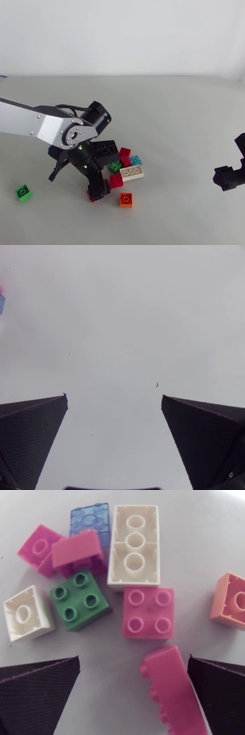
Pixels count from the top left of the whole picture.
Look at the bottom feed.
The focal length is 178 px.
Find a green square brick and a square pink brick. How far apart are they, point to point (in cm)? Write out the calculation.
Green square brick: at (79, 600), depth: about 10.9 cm
Square pink brick: at (148, 611), depth: about 10.5 cm
Gap in the image plane: about 4.4 cm
Depth gap = 10.9 - 10.5 = 0.4 cm
Straight-line distance = sqrt(gap in the image plane^2 + depth gap^2) = sqrt(4.4^2 + 0.4^2) = 4.4 cm
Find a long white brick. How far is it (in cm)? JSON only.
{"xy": [133, 546], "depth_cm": 11.4}
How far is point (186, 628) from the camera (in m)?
0.123
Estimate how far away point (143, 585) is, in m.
0.105
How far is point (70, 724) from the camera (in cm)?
11.7
